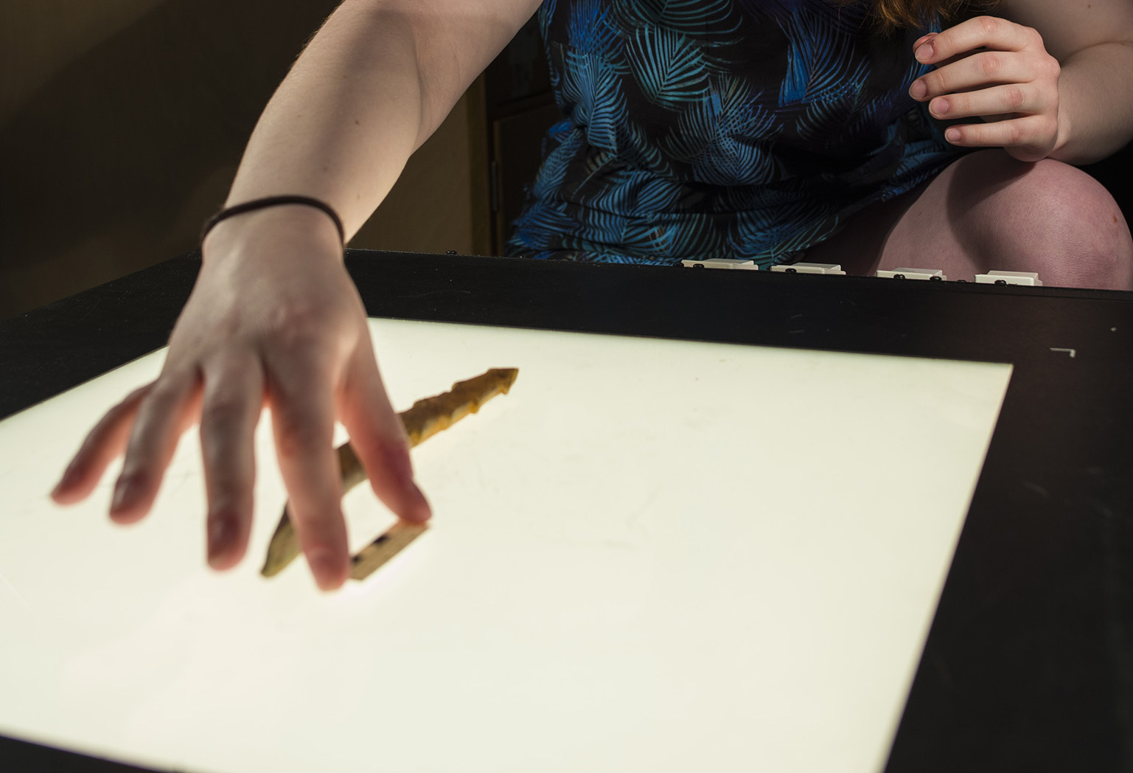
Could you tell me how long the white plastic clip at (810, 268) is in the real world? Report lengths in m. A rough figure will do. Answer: Approx. 0.05 m.
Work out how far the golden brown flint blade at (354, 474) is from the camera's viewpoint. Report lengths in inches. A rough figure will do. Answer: Approx. 24 in.
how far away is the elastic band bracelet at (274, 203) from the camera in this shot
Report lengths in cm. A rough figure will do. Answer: Approx. 65 cm.
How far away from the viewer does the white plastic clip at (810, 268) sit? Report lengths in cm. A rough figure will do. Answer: Approx. 95 cm.
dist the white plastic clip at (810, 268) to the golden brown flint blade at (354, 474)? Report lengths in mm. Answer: Approx. 436 mm.
